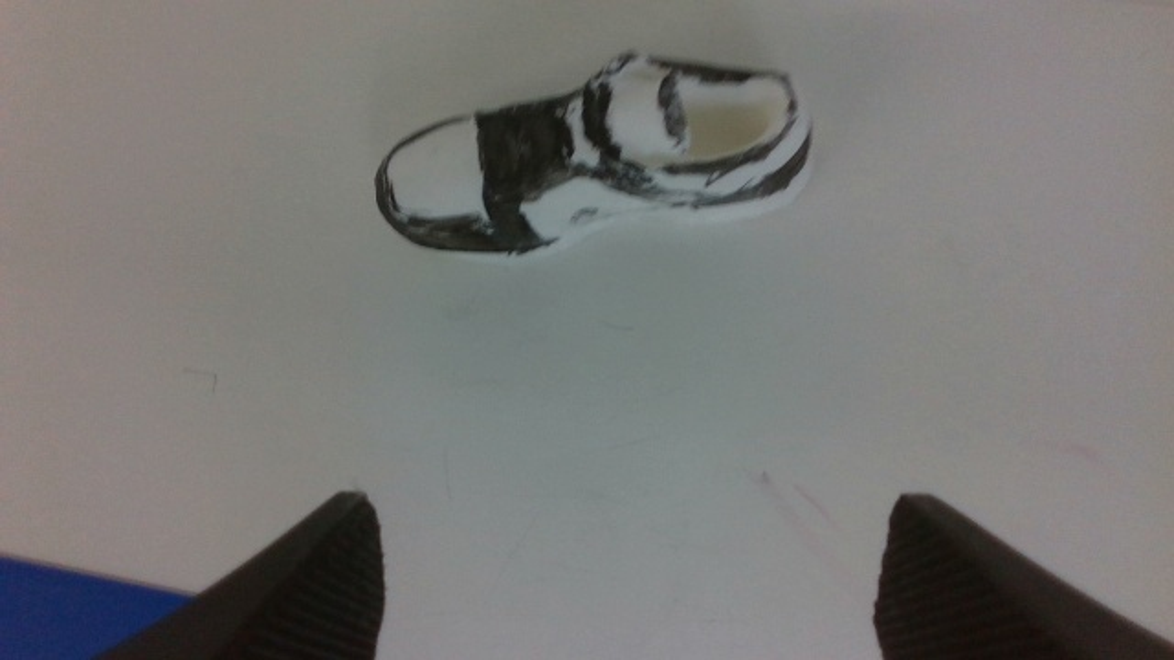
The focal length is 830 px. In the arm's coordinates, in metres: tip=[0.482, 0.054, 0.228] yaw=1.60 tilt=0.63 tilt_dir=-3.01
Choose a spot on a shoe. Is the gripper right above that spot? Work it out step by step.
Shoe: pixel (679, 138)
Spot straight below the gripper: (644, 564)
Error right in the image ≈ 0.016 m
Error up in the image ≈ 0.135 m
Image right, in the arm's axes = (cos(yaw), sin(yaw)) = (cos(1.60), sin(1.60)) = (-0.029, 1.000)
Image up, in the arm's axes = (-sin(yaw), cos(yaw)) = (-1.000, -0.029)
Move = error right × image right + error up × image up = 0.016 × (-0.029, 1.000) + 0.135 × (-1.000, -0.029) = (-0.135, 0.012) m
New position = tip + move = (0.482, 0.054) + (-0.135, 0.012) = (0.347, 0.066) m
Length of the move = √((-0.135)² + 0.012²) = 0.136 m
Lined up (within 0.02 m)? 0.136 ≥ 0.02, so no
